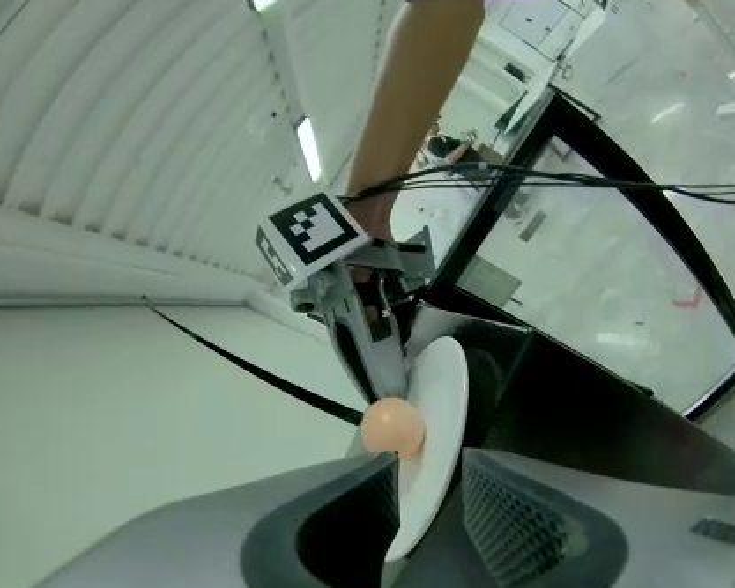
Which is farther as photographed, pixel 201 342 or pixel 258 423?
pixel 201 342

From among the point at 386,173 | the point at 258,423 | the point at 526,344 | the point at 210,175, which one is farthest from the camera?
the point at 210,175

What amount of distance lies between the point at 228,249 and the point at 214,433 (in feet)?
9.257

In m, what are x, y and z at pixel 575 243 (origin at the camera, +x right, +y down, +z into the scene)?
(0.366, -0.102, 0.385)

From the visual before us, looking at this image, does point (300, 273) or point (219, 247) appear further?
point (219, 247)

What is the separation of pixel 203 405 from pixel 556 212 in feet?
4.571

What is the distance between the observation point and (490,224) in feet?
1.324

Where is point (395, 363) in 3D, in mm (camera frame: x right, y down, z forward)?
(23, 60, 225)

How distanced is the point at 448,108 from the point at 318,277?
6042mm

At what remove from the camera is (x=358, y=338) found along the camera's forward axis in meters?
0.230

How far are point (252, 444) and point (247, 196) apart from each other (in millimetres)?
2935

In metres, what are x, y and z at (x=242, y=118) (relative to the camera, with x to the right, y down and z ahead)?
(-1.234, -1.634, 2.317)

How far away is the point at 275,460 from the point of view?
0.921 metres

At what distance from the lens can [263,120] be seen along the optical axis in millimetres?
2615

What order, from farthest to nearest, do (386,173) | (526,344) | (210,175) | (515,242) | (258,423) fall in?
(210,175) → (258,423) → (515,242) → (386,173) → (526,344)

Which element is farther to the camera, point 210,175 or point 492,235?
point 210,175

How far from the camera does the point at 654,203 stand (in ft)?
0.947

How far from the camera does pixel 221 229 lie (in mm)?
2963

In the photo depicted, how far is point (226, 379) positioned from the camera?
1434 millimetres

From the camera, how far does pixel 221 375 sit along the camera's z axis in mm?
1436

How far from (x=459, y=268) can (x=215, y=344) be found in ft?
6.234

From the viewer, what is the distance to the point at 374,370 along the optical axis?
0.223 m

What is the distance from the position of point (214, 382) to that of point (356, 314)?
142.7 centimetres
